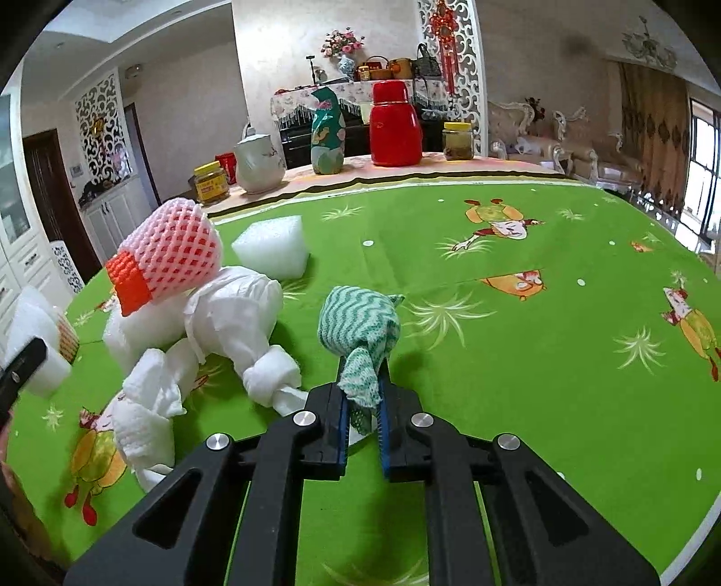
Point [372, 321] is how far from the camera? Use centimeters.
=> 11.5
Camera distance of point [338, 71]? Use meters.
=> 1.918
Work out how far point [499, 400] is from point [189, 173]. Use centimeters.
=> 429.0
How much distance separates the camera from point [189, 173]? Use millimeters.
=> 3087
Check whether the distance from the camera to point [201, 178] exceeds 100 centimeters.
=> No
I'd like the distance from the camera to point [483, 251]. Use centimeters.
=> 28.4
